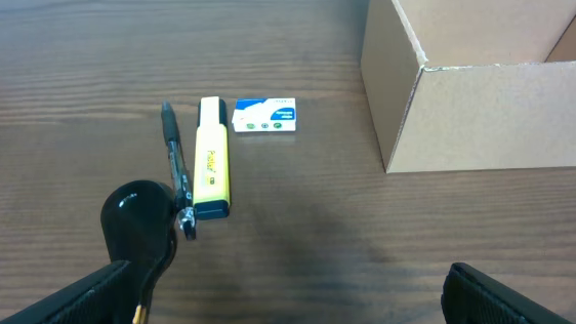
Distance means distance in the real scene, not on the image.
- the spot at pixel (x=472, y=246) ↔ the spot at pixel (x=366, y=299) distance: 3in
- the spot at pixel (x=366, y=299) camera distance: 8in
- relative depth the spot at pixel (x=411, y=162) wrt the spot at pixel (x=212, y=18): -6in
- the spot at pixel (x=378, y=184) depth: 10in
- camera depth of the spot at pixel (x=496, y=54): 13in
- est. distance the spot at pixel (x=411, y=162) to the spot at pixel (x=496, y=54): 7in
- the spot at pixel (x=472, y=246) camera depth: 9in
